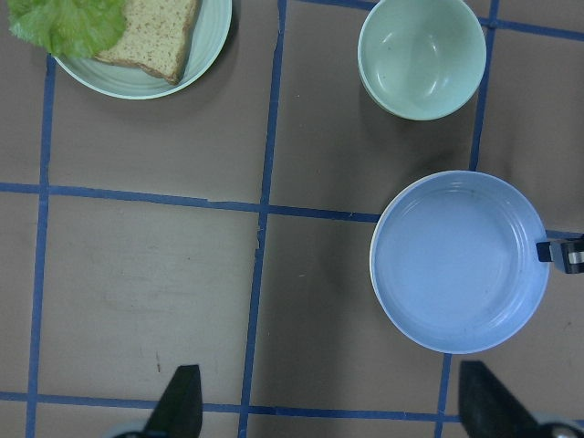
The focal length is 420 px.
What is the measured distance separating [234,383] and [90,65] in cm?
39.2

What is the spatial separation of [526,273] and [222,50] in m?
0.434

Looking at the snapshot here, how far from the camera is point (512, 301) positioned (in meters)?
0.498

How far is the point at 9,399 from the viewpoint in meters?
0.483

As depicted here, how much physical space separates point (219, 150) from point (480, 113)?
12.23 inches

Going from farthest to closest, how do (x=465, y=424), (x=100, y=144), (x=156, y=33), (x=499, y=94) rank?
(x=499, y=94), (x=100, y=144), (x=156, y=33), (x=465, y=424)

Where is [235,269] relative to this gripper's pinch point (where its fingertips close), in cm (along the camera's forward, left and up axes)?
(33.3, 8.1, 0.0)

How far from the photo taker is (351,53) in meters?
0.485

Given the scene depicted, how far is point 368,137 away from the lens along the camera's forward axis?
494 mm

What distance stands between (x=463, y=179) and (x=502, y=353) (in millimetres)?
230

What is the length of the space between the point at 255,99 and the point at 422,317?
1.048 feet

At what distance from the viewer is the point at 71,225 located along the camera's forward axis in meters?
0.474

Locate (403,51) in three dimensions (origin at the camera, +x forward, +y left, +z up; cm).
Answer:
(48.4, -12.5, 19.4)

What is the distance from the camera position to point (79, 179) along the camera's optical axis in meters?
0.471

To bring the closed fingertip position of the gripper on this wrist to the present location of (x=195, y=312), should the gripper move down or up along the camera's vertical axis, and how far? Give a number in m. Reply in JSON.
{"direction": "down", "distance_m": 0.050}

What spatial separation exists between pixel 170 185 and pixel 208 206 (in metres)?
0.049

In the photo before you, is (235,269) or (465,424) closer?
(465,424)

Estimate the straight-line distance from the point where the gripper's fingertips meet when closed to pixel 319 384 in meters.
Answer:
0.380

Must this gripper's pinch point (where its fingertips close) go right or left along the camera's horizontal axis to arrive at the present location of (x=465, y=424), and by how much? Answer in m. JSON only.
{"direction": "right", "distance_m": 0.045}

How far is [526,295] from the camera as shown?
19.37 inches

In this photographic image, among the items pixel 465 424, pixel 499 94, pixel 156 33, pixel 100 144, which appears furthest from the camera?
pixel 499 94

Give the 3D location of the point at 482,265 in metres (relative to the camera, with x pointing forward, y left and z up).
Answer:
(0.509, -0.226, -0.053)

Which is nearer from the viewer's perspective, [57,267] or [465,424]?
[465,424]

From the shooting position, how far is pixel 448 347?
484mm

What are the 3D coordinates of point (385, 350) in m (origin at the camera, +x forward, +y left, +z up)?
(0.516, -0.111, -0.159)

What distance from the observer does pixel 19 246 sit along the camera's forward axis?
47.1 cm

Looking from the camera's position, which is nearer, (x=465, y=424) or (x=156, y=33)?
(x=465, y=424)
